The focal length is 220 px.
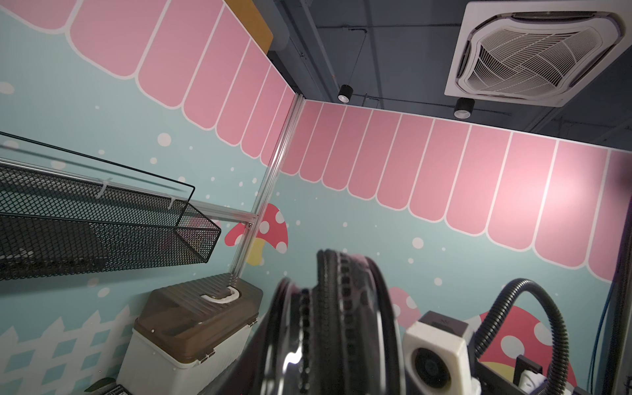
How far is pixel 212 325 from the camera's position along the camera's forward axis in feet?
1.803

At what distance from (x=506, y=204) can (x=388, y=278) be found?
38.0 cm

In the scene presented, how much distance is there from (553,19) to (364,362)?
2280mm

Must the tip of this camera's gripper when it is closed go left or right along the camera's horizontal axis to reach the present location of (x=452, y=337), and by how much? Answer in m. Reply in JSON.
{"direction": "right", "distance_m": 0.079}

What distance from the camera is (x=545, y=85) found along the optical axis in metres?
1.820

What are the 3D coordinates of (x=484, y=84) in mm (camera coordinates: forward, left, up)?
(2074, -1554, 944)

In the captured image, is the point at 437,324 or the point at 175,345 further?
the point at 175,345

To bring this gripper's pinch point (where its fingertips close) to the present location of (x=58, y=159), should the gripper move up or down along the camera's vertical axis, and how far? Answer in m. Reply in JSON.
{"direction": "up", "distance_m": 0.105}

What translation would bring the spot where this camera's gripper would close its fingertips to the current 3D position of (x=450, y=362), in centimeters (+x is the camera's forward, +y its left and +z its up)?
(2.4, -7.1, -3.6)

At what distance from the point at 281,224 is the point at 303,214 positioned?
0.098m

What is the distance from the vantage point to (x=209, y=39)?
0.572 meters

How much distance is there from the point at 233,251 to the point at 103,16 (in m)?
0.685

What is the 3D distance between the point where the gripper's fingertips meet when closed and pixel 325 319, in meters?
0.036

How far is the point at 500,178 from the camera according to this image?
628mm

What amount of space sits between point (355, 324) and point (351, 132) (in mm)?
812

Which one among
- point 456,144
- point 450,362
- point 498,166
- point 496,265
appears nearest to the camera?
point 450,362

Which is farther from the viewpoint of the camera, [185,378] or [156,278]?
[156,278]

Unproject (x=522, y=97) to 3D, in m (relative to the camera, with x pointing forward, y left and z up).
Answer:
(2.009, -1.858, 0.806)

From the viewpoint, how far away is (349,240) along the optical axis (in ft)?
2.441

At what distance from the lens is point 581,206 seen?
0.557 meters

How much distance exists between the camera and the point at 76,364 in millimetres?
493

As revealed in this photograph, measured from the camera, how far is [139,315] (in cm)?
59.0

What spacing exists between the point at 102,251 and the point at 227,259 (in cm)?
51.3

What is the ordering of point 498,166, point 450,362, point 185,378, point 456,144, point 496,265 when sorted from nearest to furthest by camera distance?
1. point 450,362
2. point 185,378
3. point 496,265
4. point 498,166
5. point 456,144

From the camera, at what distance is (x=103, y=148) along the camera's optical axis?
1.459 ft

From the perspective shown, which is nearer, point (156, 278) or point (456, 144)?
point (156, 278)

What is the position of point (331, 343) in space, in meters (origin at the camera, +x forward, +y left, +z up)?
(0.060, -0.004, -0.038)
